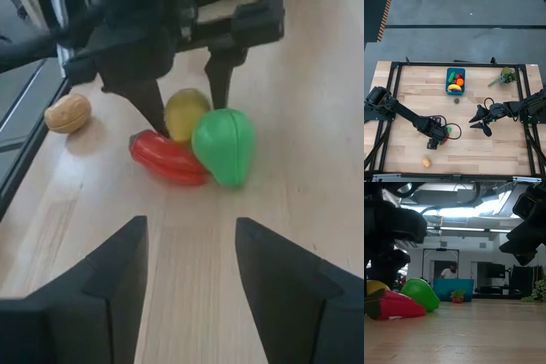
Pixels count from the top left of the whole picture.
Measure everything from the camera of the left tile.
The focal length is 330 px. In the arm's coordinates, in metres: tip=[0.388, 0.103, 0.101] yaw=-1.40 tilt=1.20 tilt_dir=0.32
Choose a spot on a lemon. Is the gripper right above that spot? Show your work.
Lemon: at (186, 111)
Spot straight below the gripper: (256, 349)
Offset right in the picture ≈ -0.015 m
Offset up in the picture ≈ 0.176 m
Picture right, in the arm's axes = (cos(yaw), sin(yaw)) = (cos(-1.40), sin(-1.40)) = (0.170, -0.985)
Picture up, in the arm's axes = (-sin(yaw), cos(yaw)) = (0.985, 0.170)
Move = offset right × picture right + offset up × picture up = -0.015 × (0.170, -0.985) + 0.176 × (0.985, 0.170) = (0.171, 0.045) m
Goal = tip + move = (0.388, 0.103) + (0.171, 0.045) = (0.559, 0.148) m
Length of the move = √(0.171² + 0.045²) = 0.177 m
Lined up (within 0.02 m)? 0.177 ≥ 0.02, so no
